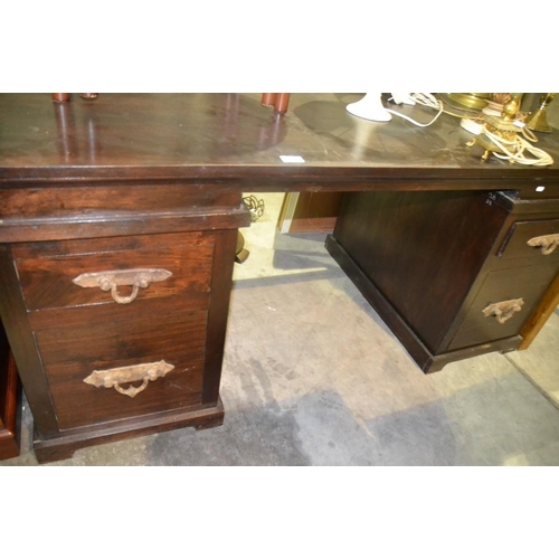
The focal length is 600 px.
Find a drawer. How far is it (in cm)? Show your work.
Location: (114, 269)
Endpoints: (20, 276), (210, 263)
Span in the image = sqrt((210 - 20)**2 + (276 - 263)**2) = 190 px
Real span ~ 34.9 cm
Depth = focal length * real span / span in the image = 600 * 34.9 / 190 = 110.2 cm
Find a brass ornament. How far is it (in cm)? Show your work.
Location: (122, 280)
Endpoints: (73, 282), (171, 275)
Span in the image = sqrt((171 - 73)**2 + (282 - 275)**2) = 98 px
Real span ~ 18.1 cm
Depth = focal length * real span / span in the image = 600 * 18.1 / 98 = 110.8 cm
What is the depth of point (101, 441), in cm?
136.4
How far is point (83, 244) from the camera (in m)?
1.064
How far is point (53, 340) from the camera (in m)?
1.160
